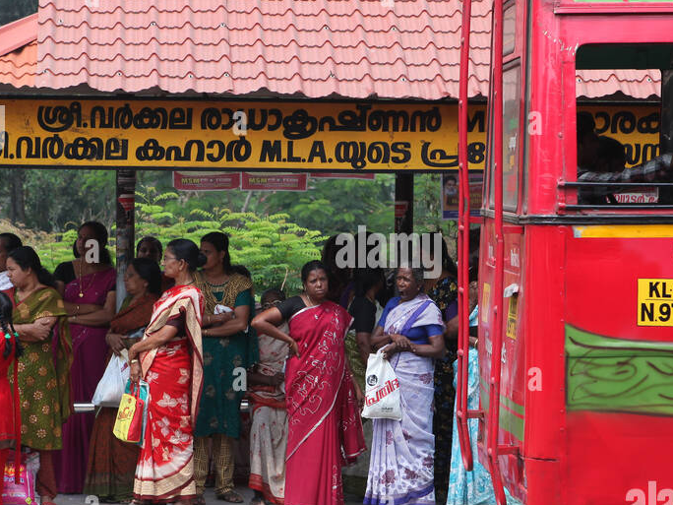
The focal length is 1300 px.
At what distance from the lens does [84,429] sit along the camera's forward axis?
9.65 m

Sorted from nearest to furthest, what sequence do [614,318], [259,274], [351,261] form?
[614,318] < [351,261] < [259,274]

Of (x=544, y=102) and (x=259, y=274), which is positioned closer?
(x=544, y=102)

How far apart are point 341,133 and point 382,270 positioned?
148 cm

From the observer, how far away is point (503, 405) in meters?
6.34

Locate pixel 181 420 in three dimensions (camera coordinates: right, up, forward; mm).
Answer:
(-1033, -1123, 8655)

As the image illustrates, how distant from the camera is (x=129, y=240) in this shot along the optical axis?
992cm

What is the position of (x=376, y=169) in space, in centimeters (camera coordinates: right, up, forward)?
(28, 58, 907)

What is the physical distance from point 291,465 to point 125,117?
2.66 m

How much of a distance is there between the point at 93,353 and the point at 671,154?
5.13 m

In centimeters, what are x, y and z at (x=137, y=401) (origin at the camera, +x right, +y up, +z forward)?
(-134, -100, 878)

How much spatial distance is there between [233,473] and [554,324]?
451 cm

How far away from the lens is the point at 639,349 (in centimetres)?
568

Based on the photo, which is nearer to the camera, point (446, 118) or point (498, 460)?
point (498, 460)

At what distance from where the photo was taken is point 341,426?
905 cm

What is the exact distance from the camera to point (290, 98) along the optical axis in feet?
29.4

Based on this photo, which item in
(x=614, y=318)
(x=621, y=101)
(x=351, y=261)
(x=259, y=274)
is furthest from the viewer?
(x=259, y=274)

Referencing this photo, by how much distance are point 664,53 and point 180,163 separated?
3902 mm

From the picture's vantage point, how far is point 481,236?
736 centimetres

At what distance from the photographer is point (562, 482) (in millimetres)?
5755

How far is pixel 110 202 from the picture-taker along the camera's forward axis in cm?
2735

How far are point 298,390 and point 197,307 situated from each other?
2.98ft

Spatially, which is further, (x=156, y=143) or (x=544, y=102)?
(x=156, y=143)
